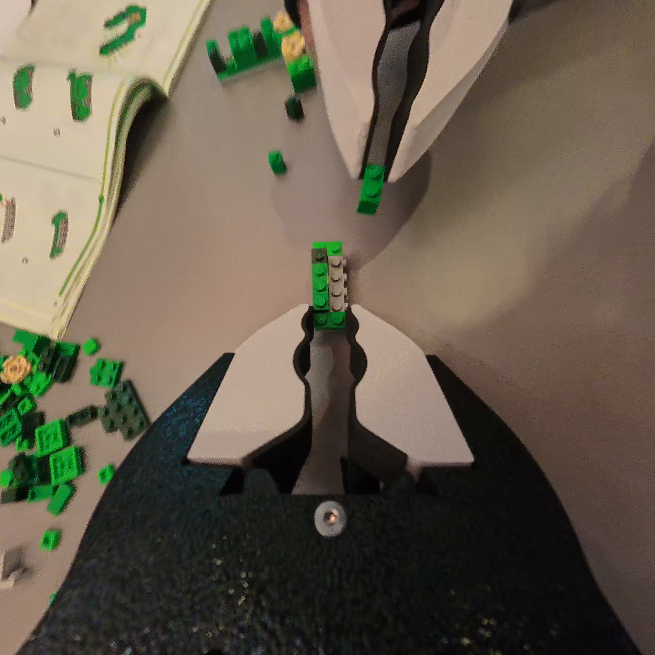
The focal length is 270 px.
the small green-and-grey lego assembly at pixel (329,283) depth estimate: 5.7 inches
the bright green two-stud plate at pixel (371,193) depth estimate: 4.2 inches
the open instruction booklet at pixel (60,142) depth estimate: 7.5 inches
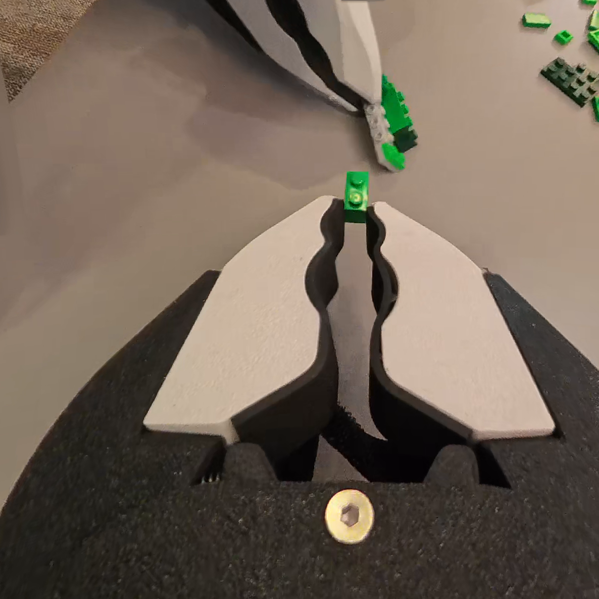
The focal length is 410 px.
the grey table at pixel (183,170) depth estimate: 7.8 inches
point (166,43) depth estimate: 8.5 inches
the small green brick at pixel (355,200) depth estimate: 5.1 inches
